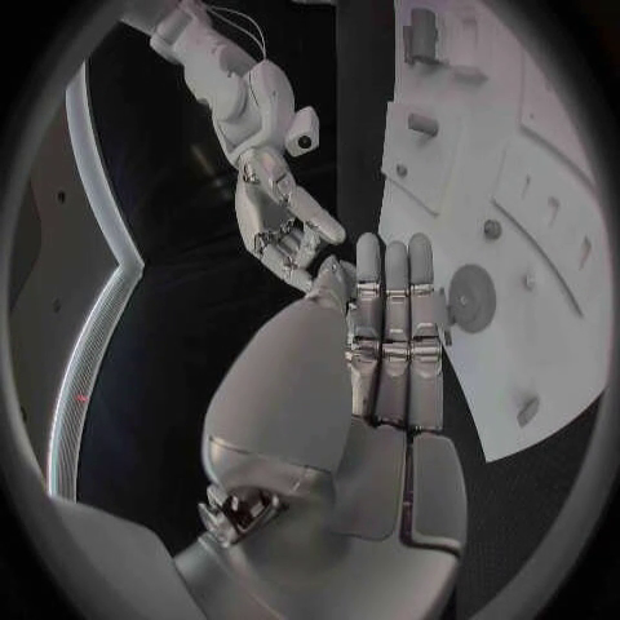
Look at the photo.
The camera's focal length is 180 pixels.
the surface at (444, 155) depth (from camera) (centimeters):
13.5
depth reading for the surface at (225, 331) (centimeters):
85.6
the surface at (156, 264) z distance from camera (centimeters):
128.9
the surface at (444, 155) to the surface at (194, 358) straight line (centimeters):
104.1
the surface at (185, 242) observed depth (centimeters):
122.3
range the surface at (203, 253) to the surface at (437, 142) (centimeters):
157.1
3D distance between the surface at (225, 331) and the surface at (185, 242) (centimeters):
90.8
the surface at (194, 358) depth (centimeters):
77.1
